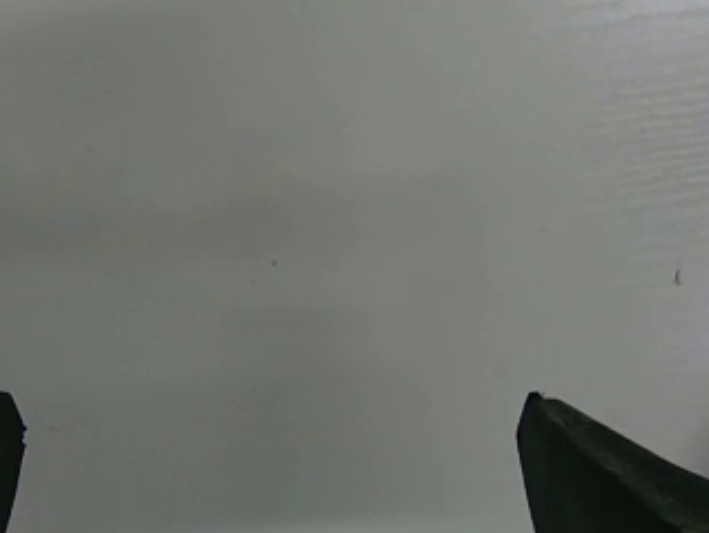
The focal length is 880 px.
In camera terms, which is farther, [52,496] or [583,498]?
[52,496]

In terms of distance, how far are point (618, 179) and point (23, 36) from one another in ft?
0.491

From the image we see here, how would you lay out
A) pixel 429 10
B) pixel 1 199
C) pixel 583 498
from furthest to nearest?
pixel 1 199, pixel 429 10, pixel 583 498

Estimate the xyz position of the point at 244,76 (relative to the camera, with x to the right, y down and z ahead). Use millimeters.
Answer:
(-27, -46, 213)

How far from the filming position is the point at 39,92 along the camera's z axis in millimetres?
218

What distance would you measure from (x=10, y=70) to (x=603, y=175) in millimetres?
148

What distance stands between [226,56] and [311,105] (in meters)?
0.024

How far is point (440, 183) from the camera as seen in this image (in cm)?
21.7

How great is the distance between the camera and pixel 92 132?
8.66 inches

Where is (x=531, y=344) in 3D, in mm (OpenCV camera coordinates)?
(45, 20, 226)

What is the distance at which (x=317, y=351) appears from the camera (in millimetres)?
231

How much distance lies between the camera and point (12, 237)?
0.229 m

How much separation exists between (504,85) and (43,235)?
4.88 inches

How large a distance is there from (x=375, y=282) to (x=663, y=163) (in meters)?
0.074

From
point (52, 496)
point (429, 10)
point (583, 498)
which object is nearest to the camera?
point (583, 498)

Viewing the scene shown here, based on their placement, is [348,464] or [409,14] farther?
[348,464]

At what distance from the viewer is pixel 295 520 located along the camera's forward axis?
0.246 metres

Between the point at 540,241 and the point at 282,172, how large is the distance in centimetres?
6.6

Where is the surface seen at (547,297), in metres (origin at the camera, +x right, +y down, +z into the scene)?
(0.048, 0.008, 0.222)

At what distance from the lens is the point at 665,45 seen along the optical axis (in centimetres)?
20.4

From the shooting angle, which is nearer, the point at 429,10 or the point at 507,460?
the point at 429,10

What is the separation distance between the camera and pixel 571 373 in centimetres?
22.7

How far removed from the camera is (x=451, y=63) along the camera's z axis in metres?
0.209
